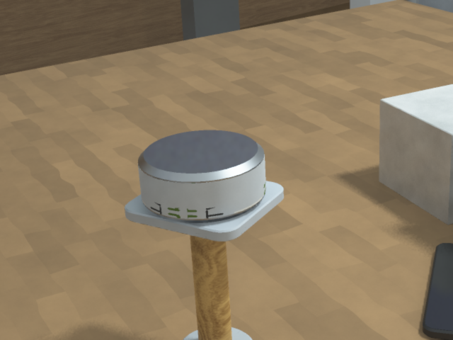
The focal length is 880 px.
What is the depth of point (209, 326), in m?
0.634
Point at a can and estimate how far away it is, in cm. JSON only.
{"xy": [202, 176], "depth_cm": 55.5}
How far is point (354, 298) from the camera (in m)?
0.719
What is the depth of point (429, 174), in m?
0.837
